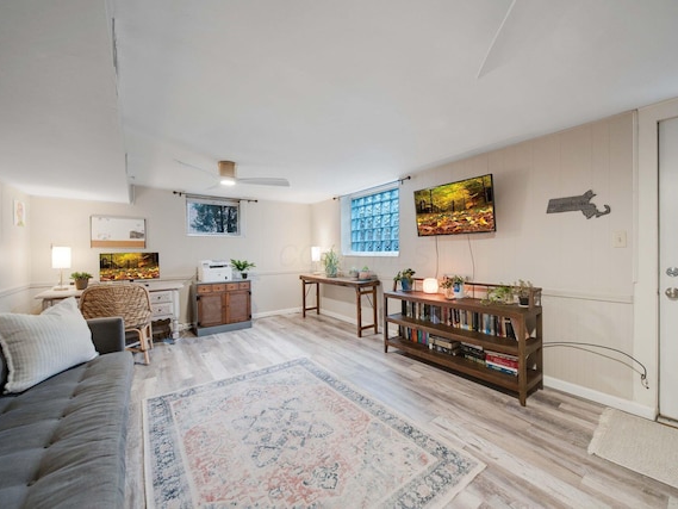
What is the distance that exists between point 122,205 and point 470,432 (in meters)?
5.05

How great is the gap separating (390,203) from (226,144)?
2456 millimetres

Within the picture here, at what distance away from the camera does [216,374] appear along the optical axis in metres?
3.00

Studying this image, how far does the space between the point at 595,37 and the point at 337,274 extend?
421 centimetres

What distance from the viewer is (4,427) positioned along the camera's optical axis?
135cm

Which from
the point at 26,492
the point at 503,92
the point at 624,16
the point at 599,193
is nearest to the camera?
the point at 26,492

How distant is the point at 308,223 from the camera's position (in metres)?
6.01

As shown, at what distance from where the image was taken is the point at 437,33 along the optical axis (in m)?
1.33

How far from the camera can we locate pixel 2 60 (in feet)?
4.05

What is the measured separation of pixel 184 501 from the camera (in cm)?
149

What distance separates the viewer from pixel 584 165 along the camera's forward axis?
2.28 metres

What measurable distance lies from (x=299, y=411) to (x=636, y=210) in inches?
115

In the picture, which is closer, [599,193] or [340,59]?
[340,59]

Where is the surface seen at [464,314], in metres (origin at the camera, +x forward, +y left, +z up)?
(2.94, -1.30, -0.61)

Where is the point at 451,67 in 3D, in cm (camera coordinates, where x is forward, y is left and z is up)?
(156, -61, 102)

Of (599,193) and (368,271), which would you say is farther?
(368,271)

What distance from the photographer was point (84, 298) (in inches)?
119

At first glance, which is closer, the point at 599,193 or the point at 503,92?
the point at 503,92

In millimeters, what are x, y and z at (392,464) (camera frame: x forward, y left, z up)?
(1667, -314, -1205)

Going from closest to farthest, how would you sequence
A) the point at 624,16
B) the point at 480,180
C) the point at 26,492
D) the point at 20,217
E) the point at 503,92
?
the point at 26,492 < the point at 624,16 < the point at 503,92 < the point at 480,180 < the point at 20,217

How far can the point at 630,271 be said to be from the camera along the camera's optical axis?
6.79ft

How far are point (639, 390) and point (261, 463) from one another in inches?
106

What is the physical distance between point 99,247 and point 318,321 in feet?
10.9
